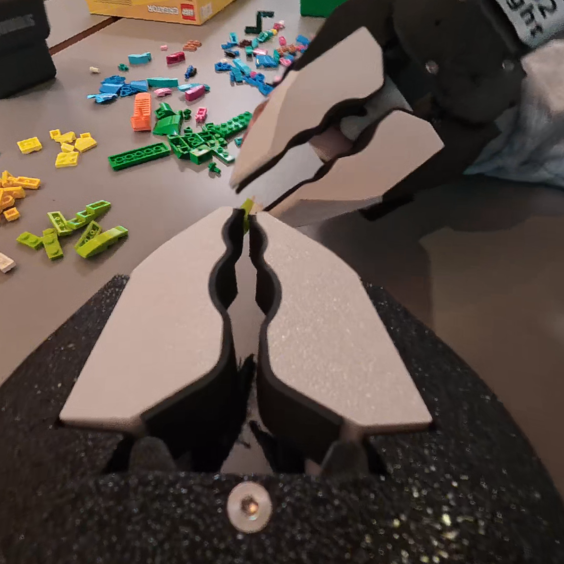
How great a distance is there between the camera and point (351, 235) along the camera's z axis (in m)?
0.249

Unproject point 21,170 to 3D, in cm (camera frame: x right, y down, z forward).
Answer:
(-20.3, -8.7, 27.1)

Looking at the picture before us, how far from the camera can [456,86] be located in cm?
17.1

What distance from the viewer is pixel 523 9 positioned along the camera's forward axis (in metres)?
0.166

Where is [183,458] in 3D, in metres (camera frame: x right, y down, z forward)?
(-0.041, 0.071, 0.160)

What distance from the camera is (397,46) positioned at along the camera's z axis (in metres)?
0.167

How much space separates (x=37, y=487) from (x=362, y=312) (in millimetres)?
67

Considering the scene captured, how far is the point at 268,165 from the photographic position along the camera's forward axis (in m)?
0.151

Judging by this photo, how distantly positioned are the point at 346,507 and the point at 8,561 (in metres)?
0.041

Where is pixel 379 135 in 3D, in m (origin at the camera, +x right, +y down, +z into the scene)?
(0.042, -0.065, 0.164)

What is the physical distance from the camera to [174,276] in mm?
93

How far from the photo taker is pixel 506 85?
179mm

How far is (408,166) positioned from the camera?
0.552ft

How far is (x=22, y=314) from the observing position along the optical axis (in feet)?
0.638

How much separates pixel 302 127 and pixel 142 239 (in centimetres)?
13.3
